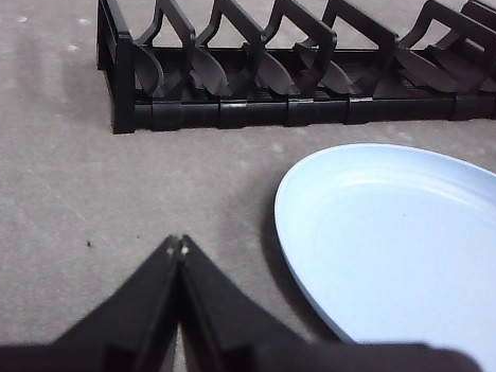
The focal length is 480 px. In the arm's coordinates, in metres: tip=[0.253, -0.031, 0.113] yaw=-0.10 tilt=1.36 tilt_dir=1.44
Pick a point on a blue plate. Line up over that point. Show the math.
Blue plate: at (408, 249)
Where the gripper would land: below the image
Error right in the image ≈ 0.153 m
Error up in the image ≈ 0.118 m
Image right, in the arm's axes = (cos(yaw), sin(yaw)) = (cos(-0.10), sin(-0.10)) = (0.995, -0.100)
Image up, in the arm's axes = (-sin(yaw), cos(yaw)) = (0.100, 0.995)
Move = error right × image right + error up × image up = 0.153 × (0.995, -0.100) + 0.118 × (0.100, 0.995) = (0.164, 0.102) m
Goal = tip + move = (0.253, -0.031) + (0.164, 0.102) = (0.417, 0.071) m
Length of the move = √(0.164² + 0.102²) = 0.193 m
Lined up before the move (within 0.02 m)? 0.193 ≥ 0.02, so no
